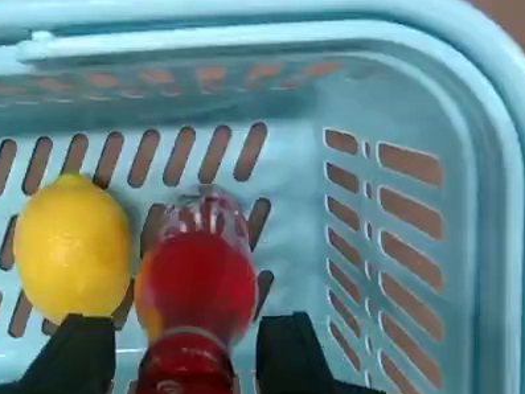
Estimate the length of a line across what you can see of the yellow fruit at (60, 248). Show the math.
Actual span ≈ 6.1 cm
Endpoints: (14, 256), (129, 238)
Span in pixels = √((129 - 14)² + (256 - 238)²) = 116 px
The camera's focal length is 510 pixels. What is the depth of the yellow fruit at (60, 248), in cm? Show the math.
Depth = focal length × actual span / span in pixels = 510 × 6.1 / 116 = 26.8 cm
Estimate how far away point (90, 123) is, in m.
0.311
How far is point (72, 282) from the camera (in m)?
0.266
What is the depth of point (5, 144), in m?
0.312
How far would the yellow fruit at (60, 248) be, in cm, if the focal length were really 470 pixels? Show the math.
Depth = focal length × actual span / span in pixels = 470 × 6.1 / 116 = 24.7 cm
